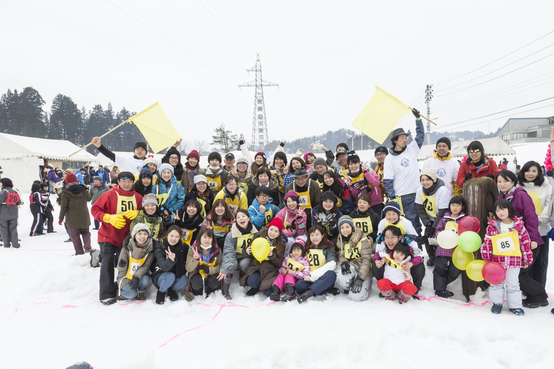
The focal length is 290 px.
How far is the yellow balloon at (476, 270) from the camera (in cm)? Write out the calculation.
Edge pixels: (476, 259), (476, 281)
Real span ≈ 29.6 cm
Span in pixels = 281 − 259 = 22 px
Depth = focal length × real span ÷ span in pixels = 290 × 29.6 ÷ 22 = 390.2 cm
